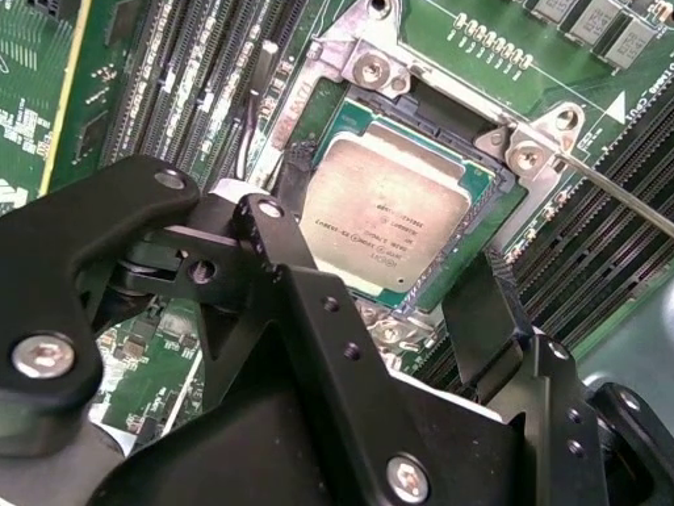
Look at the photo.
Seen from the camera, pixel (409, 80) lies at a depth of 0.127 meters.
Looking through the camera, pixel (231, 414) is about 0.069 meters away.
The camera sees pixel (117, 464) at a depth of 0.063 meters.
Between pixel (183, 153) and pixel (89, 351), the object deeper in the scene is pixel (183, 153).
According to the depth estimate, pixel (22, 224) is 0.078 meters from the camera.
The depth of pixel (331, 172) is 0.138 meters.
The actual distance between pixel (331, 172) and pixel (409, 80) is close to 0.031 meters.
